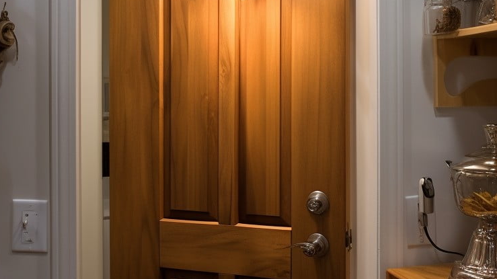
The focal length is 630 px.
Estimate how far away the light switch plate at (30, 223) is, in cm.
143.3
